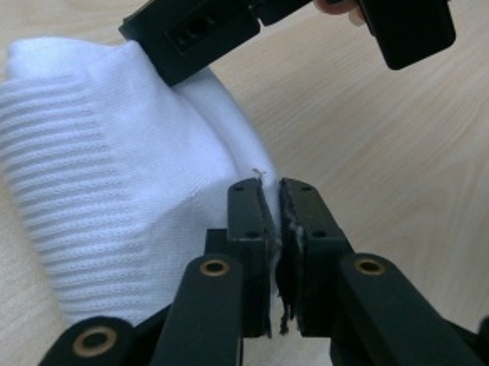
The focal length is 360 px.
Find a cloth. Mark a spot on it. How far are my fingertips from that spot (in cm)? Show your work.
Where the fingertips would meet: at (271, 208), depth ≈ 11.4 cm
Cloth: at (104, 176), depth ≈ 8.2 cm
Forward = object depth − fingertip depth = 8.2 − 11.4 = -3.2 cm
Right of the fingertips ≈ -4.0 cm
Down from the fingertips ≈ -0.9 cm
Distance = √(forward² + right² + down²) = √((-3.2)² + (-4.0)² + (-0.9)²) = 5.2 cm
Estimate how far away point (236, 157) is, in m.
0.106
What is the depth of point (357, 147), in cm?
19.0
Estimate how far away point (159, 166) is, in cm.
8.9
